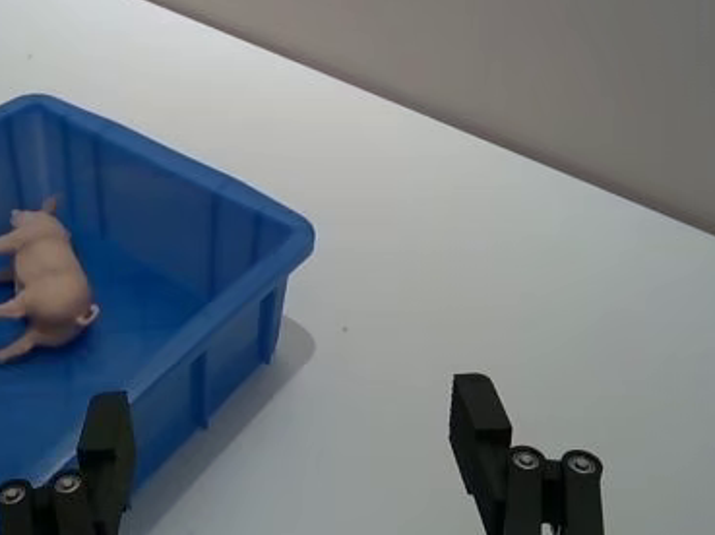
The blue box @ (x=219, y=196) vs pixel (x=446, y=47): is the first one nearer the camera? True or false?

True.

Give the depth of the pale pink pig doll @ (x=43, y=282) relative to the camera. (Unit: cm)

I'd say 33.0 cm.

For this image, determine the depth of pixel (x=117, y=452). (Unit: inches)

6.1 in or so.

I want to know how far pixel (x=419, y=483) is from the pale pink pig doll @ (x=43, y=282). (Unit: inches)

approx 7.2 in

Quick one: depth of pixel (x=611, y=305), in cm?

Maybe 42.6 cm.

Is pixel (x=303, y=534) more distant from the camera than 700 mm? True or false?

False.

